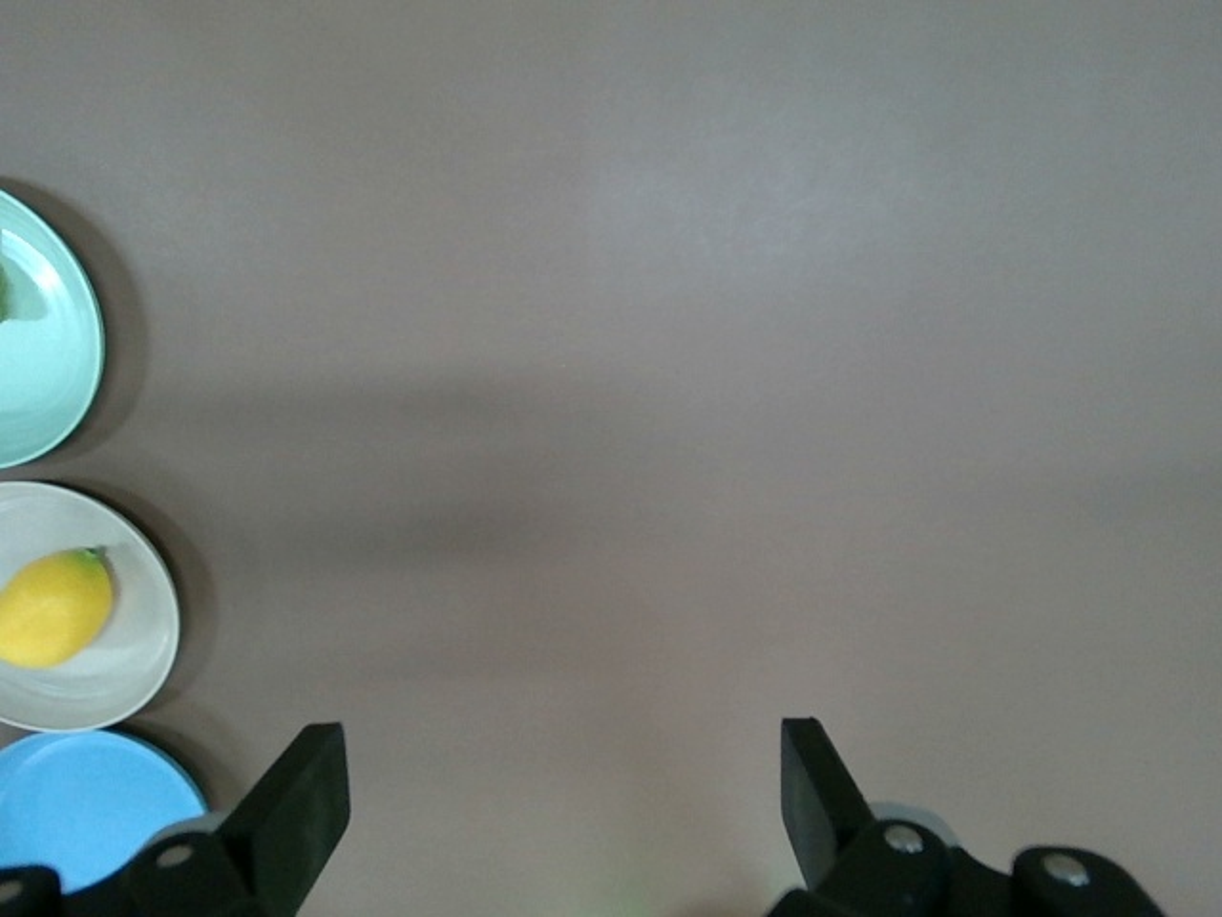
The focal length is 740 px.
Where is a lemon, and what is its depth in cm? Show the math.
Location: (58, 600)
Edges: (56, 553), (56, 663)
Span in the image = 663 - 553 = 110 px
Real span ≈ 7.7 cm
Distance from the camera = focal length × real span / span in the image = 740 × 7.7 / 110 = 51.8 cm
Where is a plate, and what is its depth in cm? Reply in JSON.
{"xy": [52, 344], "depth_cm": 50.5}
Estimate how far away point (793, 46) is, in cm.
48.5
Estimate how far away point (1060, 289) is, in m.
0.525
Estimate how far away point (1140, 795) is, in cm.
62.2
